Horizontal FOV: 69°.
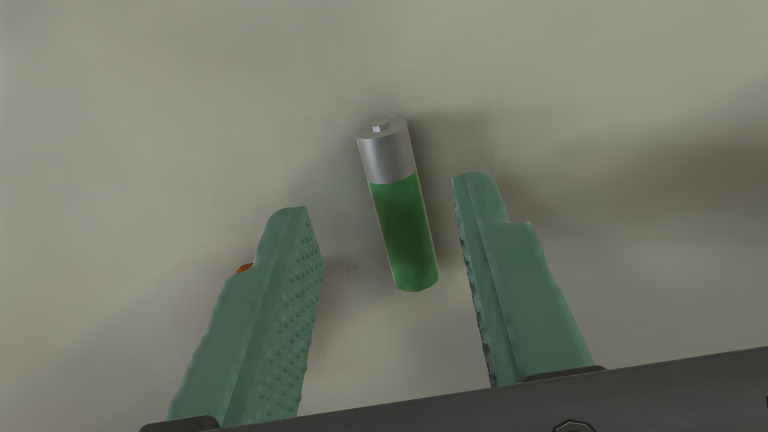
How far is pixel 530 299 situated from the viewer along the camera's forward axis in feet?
0.31

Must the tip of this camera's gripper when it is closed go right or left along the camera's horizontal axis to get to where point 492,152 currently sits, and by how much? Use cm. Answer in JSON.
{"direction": "right", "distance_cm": 3.0}

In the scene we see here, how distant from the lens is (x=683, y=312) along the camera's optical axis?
0.18 metres

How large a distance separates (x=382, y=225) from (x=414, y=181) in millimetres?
16

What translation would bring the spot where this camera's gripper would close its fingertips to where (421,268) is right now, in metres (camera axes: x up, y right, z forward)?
(-0.013, 0.010, 0.010)

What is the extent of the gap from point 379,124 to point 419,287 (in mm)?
50

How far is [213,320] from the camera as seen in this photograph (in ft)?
0.36

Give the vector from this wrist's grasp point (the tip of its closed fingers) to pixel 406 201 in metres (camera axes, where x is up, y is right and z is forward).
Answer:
(0.006, 0.006, 0.000)

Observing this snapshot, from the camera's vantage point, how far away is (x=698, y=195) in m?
0.17

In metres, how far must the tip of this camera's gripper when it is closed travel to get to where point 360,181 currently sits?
0.02

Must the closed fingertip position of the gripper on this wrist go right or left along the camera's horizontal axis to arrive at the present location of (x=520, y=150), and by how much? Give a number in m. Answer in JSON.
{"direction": "right", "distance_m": 0.038}

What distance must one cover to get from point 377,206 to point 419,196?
1.2cm

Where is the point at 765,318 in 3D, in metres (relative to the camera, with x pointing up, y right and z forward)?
(-0.034, 0.126, 0.186)

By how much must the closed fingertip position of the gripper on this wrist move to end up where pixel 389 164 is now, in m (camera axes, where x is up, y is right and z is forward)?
(0.015, 0.001, -0.006)

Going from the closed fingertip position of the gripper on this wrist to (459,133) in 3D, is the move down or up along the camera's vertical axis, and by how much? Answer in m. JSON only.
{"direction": "up", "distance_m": 0.025}

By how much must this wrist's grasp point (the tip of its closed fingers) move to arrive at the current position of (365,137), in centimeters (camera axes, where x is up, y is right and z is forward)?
(2.2, -0.5, -0.7)

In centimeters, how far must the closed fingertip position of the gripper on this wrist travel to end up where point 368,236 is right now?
2.2

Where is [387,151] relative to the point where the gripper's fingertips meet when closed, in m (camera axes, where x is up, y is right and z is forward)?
(0.018, 0.001, -0.008)

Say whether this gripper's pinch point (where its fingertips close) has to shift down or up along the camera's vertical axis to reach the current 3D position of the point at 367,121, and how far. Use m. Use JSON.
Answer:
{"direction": "up", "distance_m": 0.028}

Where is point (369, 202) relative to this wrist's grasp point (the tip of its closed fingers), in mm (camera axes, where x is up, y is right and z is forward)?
(6, -5, 15)
